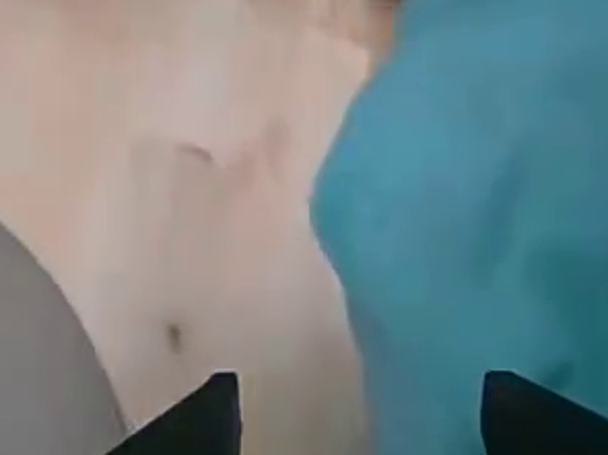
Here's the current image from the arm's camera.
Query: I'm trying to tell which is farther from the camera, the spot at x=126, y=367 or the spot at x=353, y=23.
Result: spot at x=353, y=23
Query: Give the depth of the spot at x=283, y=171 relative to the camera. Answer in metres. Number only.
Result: 0.356
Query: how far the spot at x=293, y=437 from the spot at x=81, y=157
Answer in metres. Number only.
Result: 0.158
